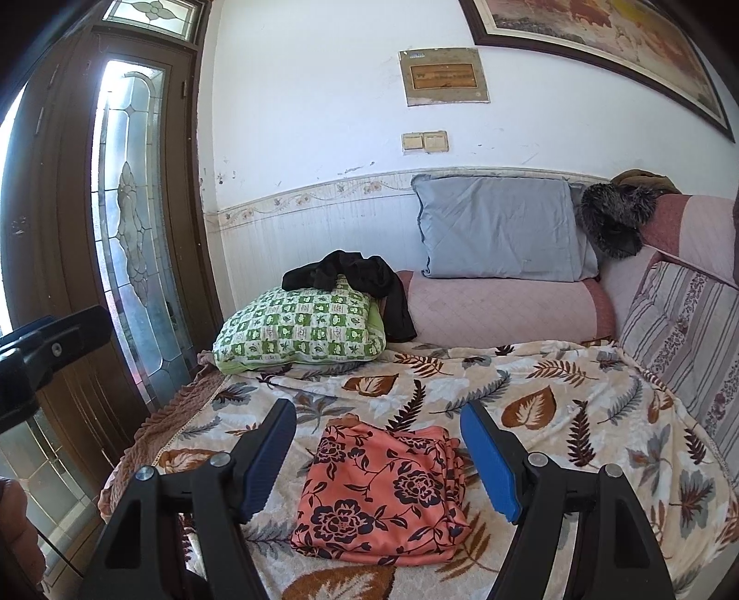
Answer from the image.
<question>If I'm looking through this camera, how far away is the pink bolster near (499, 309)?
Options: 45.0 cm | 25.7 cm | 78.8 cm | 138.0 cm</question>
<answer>78.8 cm</answer>
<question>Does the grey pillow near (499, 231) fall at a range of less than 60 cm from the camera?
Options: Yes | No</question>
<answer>No</answer>
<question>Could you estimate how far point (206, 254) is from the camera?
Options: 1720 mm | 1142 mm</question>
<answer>1142 mm</answer>
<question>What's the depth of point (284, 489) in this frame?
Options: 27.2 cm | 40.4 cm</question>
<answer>40.4 cm</answer>
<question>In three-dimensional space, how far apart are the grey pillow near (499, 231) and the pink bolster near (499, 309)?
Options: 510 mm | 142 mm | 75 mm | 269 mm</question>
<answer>269 mm</answer>
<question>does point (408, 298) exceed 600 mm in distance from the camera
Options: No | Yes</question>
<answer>Yes</answer>
